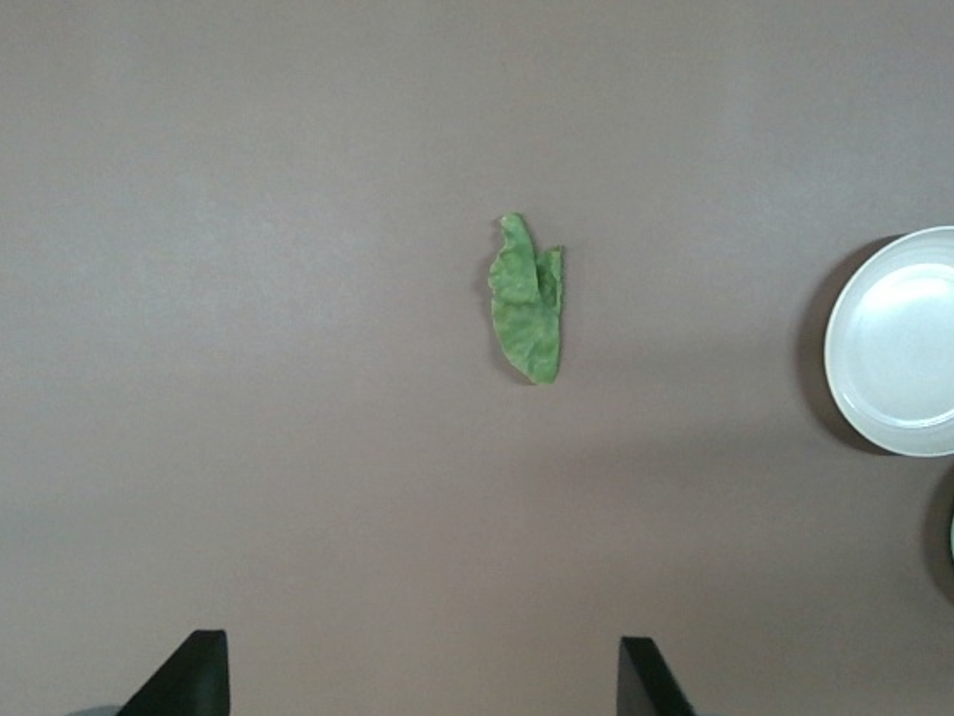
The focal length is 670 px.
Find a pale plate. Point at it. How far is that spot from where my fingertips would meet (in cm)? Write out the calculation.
Where the fingertips would meet: at (424, 669), depth ~ 16.4 cm
Pale plate: at (918, 321), depth ~ 57.9 cm
Forward = object depth - fingertip depth = 57.9 - 16.4 = 41.5 cm
Right of the fingertips ~ 40.9 cm
Down from the fingertips ~ -14.8 cm
Distance = sqrt(forward**2 + right**2 + down**2) = sqrt(41.5**2 + 40.9**2 + (-14.8)**2) = 60.1 cm
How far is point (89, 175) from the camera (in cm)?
56.5
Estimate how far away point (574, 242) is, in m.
0.576
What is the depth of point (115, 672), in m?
0.638
